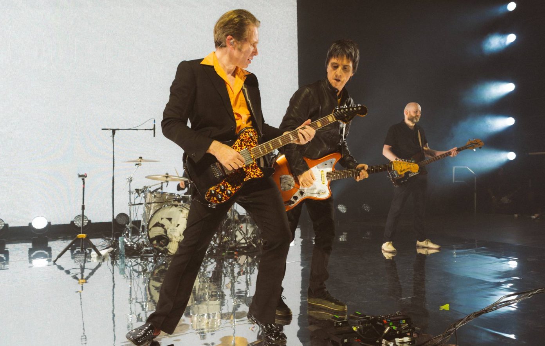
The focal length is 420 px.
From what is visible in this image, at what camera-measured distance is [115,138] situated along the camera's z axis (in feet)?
25.7

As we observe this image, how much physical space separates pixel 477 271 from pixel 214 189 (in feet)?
10.8

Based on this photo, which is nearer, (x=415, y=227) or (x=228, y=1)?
(x=415, y=227)

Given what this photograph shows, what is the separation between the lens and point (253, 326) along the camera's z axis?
2.75m

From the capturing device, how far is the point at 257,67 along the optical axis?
815cm

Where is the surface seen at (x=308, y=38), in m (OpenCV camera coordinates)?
(0.82, -3.04, 9.61)

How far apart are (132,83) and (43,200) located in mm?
2673

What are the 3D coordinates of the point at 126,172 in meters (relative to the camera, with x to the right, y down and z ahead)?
(-2.74, 0.00, 7.94)

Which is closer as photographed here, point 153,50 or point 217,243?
point 217,243

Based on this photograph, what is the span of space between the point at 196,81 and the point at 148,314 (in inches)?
69.8

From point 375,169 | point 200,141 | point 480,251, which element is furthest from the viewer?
point 480,251

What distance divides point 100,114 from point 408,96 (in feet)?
24.0

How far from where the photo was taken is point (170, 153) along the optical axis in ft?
26.2

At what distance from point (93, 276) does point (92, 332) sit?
1.94m

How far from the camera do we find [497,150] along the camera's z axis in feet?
38.4

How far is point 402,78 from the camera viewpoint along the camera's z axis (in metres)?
10.7

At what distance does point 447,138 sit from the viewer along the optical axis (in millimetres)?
11352

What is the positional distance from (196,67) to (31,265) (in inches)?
168

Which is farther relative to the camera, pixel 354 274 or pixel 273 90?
pixel 273 90

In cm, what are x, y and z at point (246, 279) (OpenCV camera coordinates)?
(-26, 105, 419)

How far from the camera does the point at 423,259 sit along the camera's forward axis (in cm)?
503

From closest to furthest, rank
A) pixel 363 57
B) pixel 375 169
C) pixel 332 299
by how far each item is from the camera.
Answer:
pixel 332 299
pixel 375 169
pixel 363 57

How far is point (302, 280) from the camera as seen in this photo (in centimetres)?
411
